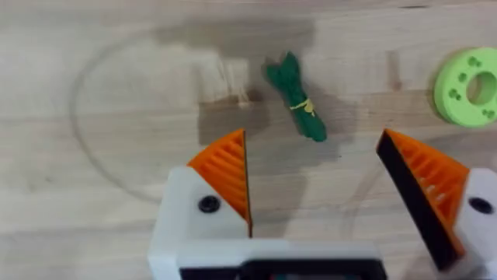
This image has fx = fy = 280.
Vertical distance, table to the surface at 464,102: 2.1 cm
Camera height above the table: 33.4 cm
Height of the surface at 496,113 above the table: 2.1 cm
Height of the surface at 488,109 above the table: 2.0 cm
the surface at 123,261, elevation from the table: 0.0 cm
